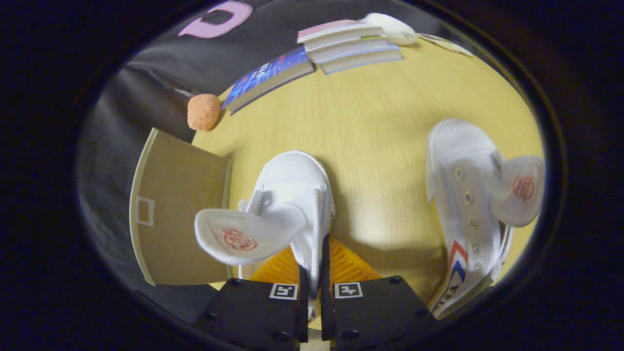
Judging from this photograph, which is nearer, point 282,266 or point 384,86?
point 282,266

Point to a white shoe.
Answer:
(293,194)

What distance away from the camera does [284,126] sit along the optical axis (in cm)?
24.5

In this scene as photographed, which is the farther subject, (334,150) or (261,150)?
(261,150)

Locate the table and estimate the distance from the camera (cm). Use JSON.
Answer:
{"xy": [370, 117], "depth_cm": 18.5}

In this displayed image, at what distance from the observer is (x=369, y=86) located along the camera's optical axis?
197 mm

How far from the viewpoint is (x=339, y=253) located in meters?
0.117

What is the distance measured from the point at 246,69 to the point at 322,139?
0.698 m

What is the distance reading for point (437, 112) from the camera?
0.145m

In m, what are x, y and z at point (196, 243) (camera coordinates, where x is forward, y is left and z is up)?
(0.184, 0.192, -0.114)

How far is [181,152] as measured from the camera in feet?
0.613

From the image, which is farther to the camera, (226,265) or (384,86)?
(226,265)

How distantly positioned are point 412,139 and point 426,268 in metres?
0.167

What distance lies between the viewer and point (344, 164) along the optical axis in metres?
0.185

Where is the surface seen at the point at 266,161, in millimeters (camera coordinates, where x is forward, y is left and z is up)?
(240, 77, 36)

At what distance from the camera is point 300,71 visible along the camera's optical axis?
0.264 m

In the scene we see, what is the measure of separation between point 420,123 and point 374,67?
6.61 inches

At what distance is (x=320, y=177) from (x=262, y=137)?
0.169m

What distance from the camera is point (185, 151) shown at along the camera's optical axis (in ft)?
0.639
